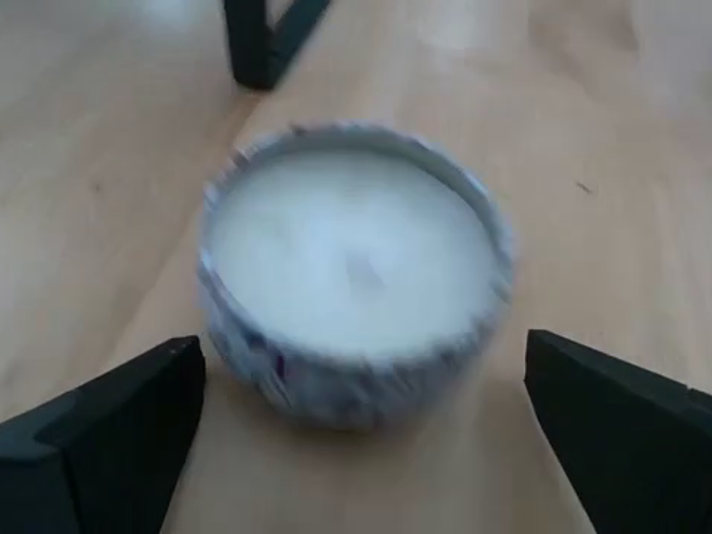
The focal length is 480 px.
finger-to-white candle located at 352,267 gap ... 2 cm
